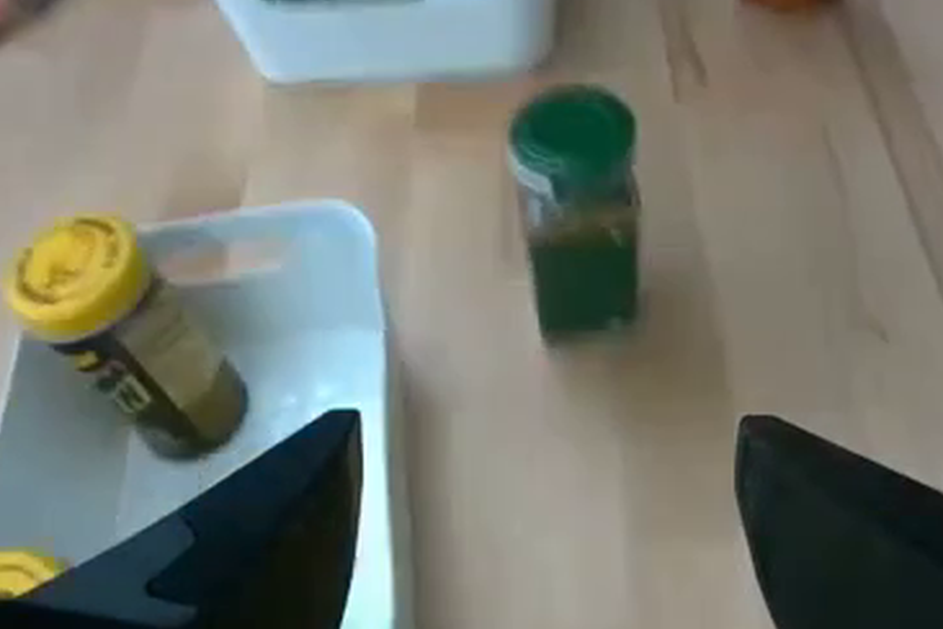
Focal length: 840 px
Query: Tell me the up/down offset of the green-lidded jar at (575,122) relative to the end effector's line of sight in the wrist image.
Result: 0.016 metres up in the wrist view.
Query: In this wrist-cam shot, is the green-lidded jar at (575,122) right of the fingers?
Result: Yes.
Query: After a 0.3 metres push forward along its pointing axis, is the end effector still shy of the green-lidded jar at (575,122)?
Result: No.
